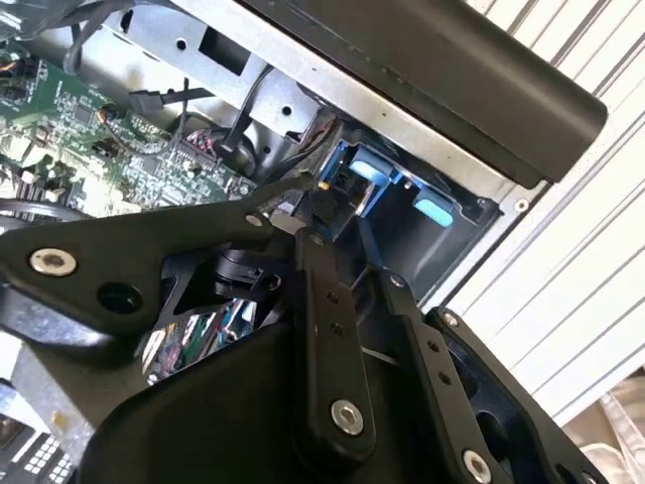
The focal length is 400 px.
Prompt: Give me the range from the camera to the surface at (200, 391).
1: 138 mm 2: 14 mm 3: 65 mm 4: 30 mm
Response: 3: 65 mm

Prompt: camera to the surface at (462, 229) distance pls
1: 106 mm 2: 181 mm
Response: 2: 181 mm

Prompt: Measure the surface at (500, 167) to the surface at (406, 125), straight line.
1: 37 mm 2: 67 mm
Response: 1: 37 mm

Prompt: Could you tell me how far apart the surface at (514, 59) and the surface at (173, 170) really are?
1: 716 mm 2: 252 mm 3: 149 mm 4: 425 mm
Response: 2: 252 mm

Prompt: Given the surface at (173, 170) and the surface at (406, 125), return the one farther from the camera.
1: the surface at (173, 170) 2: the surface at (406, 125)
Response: 1: the surface at (173, 170)

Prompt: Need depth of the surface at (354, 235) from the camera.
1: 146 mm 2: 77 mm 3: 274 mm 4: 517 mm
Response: 1: 146 mm

